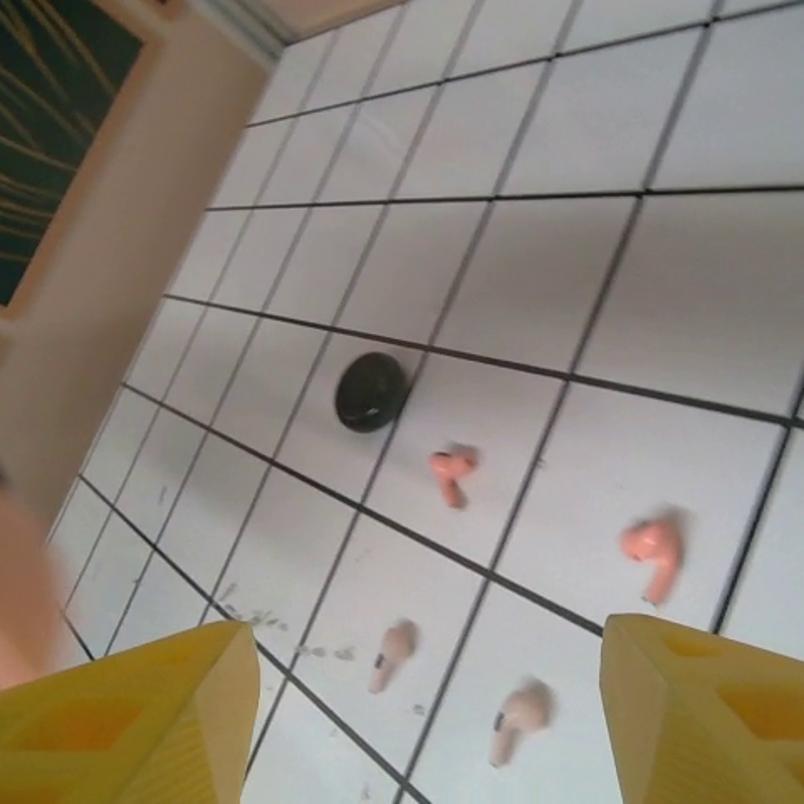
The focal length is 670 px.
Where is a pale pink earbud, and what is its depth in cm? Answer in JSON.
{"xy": [655, 539], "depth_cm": 25.1}
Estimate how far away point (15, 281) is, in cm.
65.2
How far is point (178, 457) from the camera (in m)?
0.54
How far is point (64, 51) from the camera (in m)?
0.64
